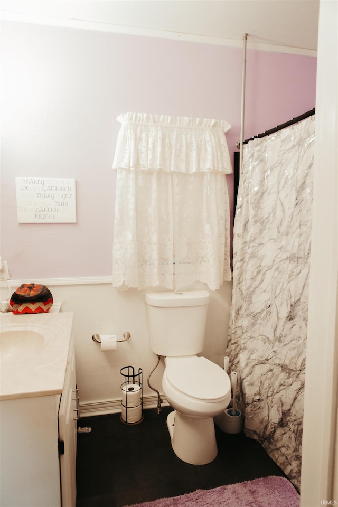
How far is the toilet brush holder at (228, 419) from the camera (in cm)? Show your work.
Edge pixels: (214, 421), (243, 421)
Real span ~ 18.2 cm
Apparent span = 243 - 214 = 29 px
Focal length ~ 310 px
Depth = focal length * real span / apparent span = 310 * 18.2 / 29 = 194.6 cm
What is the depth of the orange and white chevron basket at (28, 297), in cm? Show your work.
Edge pixels: (9, 300), (53, 300)
Real span ~ 23.8 cm
Apparent span = 53 - 9 = 44 px
Depth = focal length * real span / apparent span = 310 * 23.8 / 44 = 167.7 cm
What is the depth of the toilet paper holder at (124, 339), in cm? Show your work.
Edge pixels: (92, 339), (130, 336)
Real span ~ 25.8 cm
Apparent span = sqrt((130 - 92)**2 + (339 - 336)**2) = 38 px
Depth = focal length * real span / apparent span = 310 * 25.8 / 38 = 210.5 cm
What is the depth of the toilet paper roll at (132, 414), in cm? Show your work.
Edge pixels: (121, 414), (142, 414)
Real span ~ 13.9 cm
Apparent span = 142 - 121 = 21 px
Depth = focal length * real span / apparent span = 310 * 13.9 / 21 = 205.2 cm
